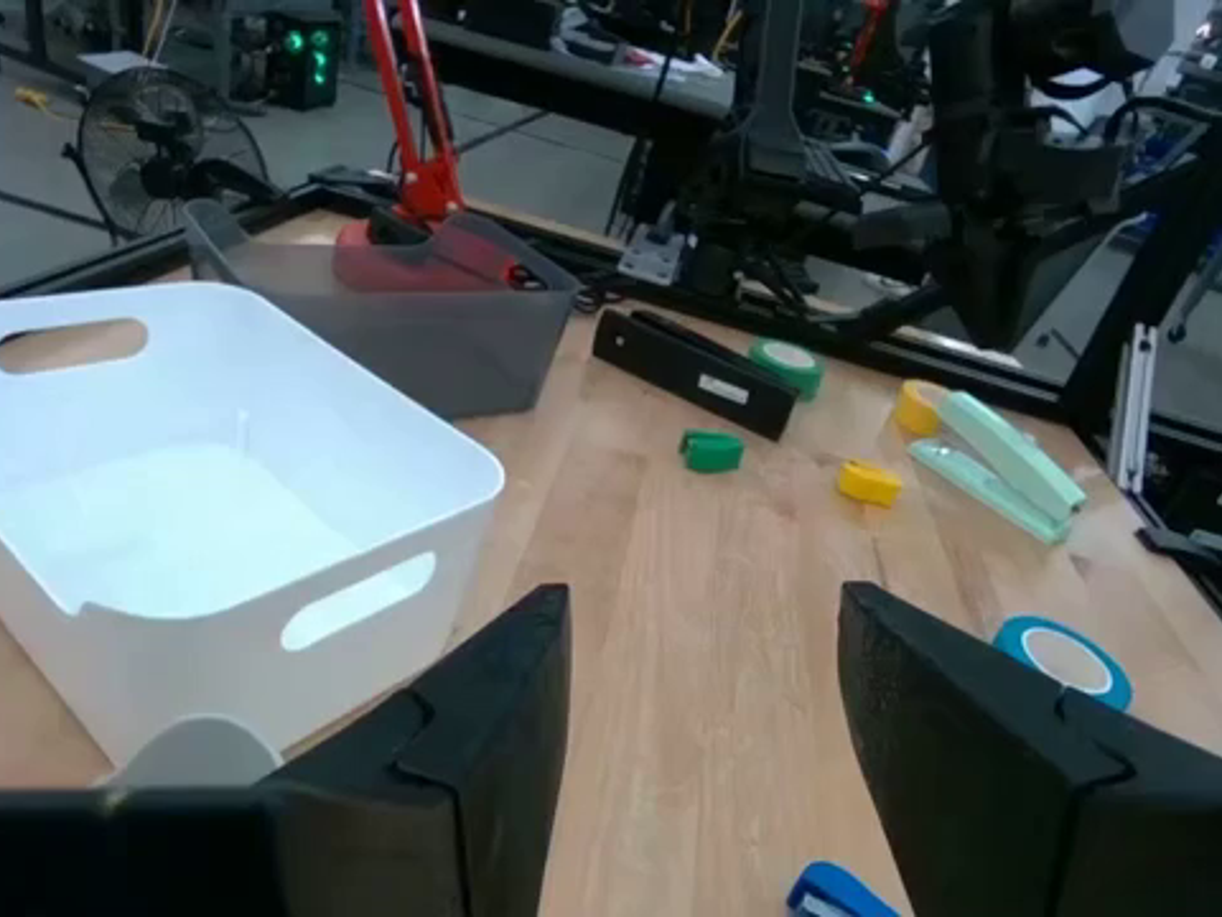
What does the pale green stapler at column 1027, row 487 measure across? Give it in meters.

0.051

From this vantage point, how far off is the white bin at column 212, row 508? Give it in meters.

0.368

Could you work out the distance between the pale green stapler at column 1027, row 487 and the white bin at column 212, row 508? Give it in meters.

0.489

